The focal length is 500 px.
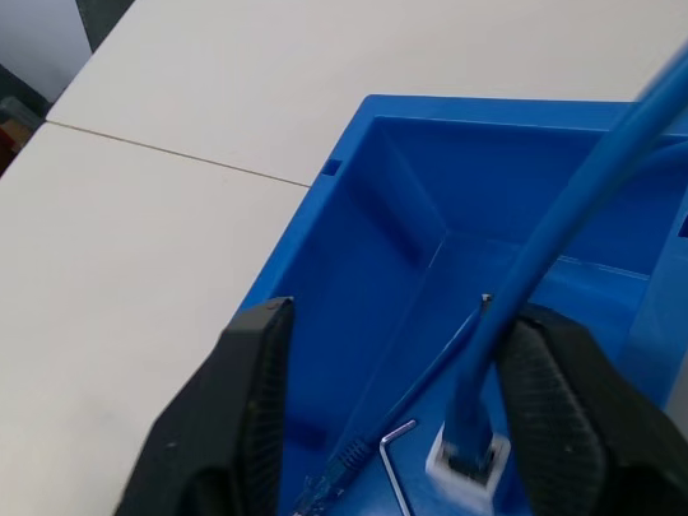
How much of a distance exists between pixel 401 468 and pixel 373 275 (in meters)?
0.076

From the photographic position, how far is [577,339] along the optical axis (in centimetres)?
7.6

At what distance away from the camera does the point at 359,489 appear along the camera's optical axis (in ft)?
0.649

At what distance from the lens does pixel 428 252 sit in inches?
9.19

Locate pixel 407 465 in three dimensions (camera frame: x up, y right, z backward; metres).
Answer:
(-0.080, 0.024, -0.194)

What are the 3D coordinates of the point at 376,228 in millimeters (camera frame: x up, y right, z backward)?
(12, 13, -206)

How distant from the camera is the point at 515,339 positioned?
0.282 feet

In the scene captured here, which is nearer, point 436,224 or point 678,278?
point 678,278

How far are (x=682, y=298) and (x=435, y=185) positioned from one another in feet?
0.373

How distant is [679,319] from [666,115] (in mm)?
63

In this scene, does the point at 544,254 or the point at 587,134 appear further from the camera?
the point at 587,134

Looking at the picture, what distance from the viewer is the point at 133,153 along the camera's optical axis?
46.2 cm

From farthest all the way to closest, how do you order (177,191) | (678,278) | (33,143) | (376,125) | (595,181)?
1. (33,143)
2. (177,191)
3. (376,125)
4. (678,278)
5. (595,181)

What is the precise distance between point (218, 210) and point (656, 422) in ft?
1.036

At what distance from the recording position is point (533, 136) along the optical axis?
0.154 meters

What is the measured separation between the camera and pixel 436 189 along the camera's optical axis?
0.213m

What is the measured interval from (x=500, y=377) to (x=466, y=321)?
121 mm

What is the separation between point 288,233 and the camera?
0.185 meters

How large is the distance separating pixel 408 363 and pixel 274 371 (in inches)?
5.73

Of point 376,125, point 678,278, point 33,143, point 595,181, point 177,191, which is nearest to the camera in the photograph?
point 595,181

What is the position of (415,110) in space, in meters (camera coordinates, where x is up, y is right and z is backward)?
(0.053, 0.026, -0.181)

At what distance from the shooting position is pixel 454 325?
0.214 meters

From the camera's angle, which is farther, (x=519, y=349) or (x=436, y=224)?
(x=436, y=224)
